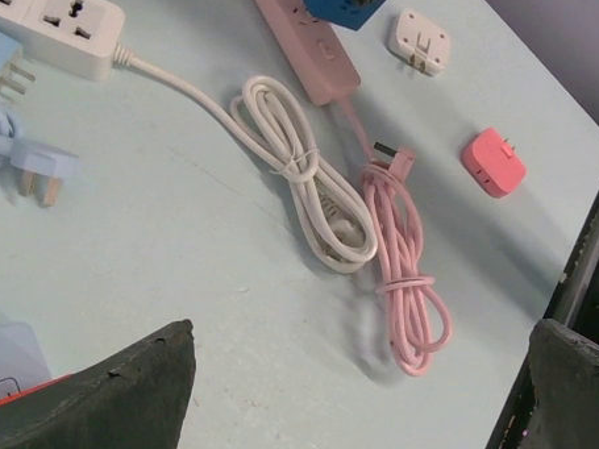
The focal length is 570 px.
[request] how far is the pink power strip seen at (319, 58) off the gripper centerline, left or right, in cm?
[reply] left 4.0
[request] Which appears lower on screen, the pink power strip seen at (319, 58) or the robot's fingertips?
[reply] the robot's fingertips
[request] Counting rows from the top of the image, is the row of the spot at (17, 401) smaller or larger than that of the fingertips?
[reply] larger
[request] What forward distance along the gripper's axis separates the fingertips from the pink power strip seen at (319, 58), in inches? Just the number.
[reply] 14.5
